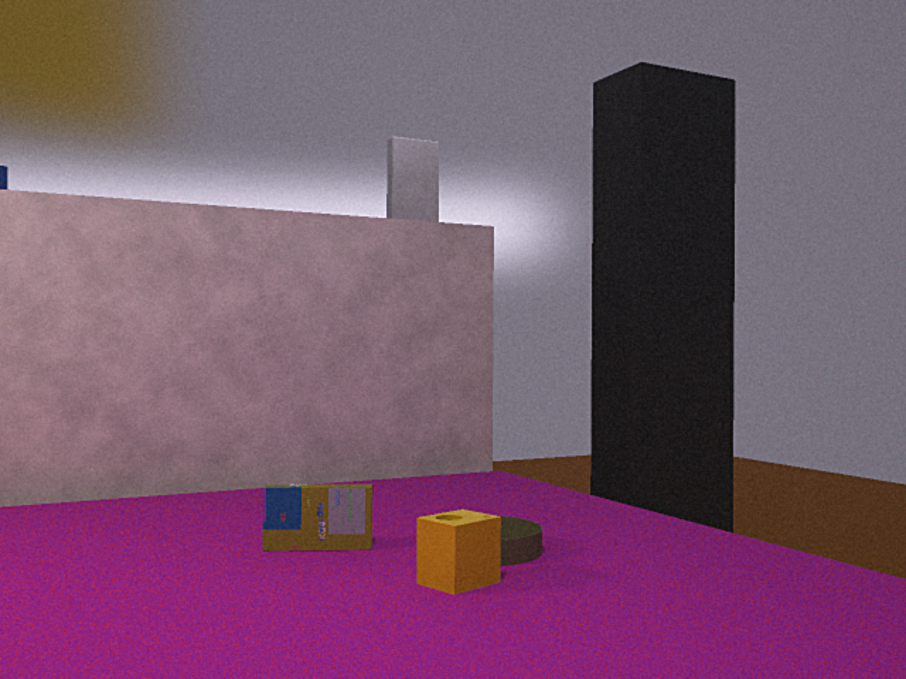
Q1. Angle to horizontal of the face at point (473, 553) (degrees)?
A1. 90°

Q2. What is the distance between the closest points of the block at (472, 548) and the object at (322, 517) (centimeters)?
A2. 14.4 centimeters

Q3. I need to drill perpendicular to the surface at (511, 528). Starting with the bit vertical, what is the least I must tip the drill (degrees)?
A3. 89°

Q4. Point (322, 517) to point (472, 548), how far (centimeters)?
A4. 23.8 centimeters

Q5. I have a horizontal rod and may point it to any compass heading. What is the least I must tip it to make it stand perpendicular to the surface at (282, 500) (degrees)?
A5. 0°

